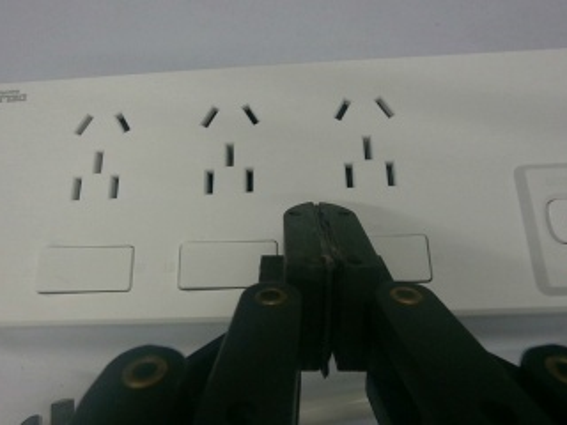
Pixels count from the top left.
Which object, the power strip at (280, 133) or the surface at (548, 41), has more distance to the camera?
the surface at (548, 41)
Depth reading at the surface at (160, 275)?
about 0.115 m
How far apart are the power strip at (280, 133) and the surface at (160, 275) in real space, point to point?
about 0.058 m
